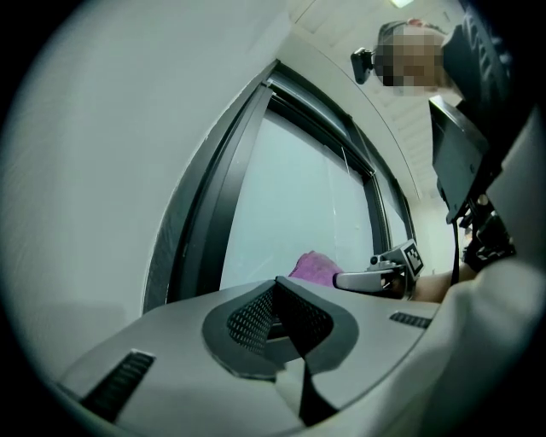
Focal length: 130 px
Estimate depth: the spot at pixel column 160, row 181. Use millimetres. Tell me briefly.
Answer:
The depth of the spot at pixel column 160, row 181 is 152 millimetres.
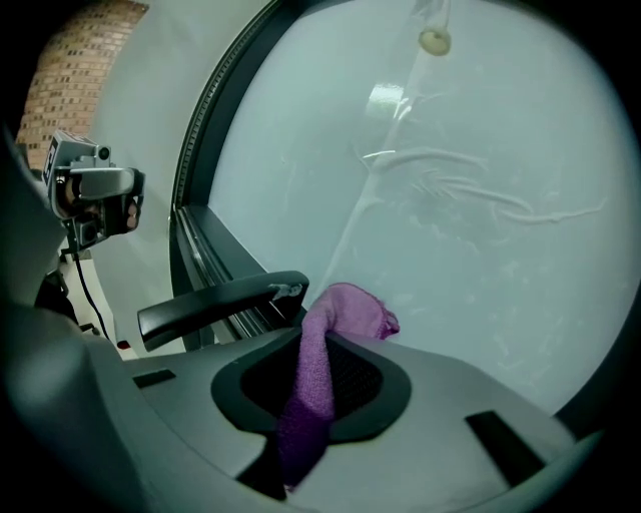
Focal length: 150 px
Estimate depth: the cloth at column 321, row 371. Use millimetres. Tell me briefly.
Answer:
The depth of the cloth at column 321, row 371 is 85 millimetres.
